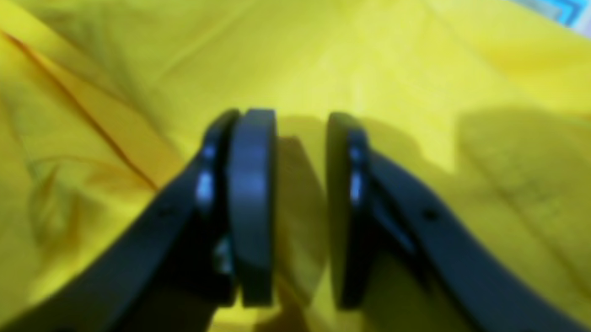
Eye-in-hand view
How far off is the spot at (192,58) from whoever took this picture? Maybe 127 millimetres.
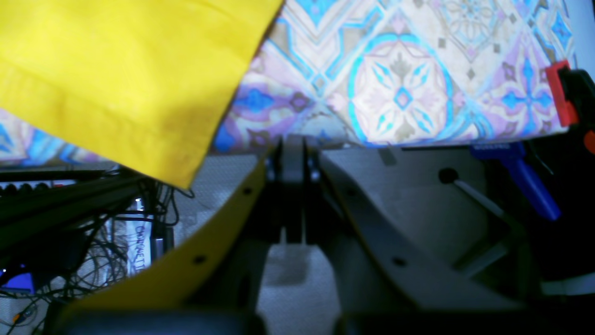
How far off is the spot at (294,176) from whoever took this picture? Maybe 89 millimetres.
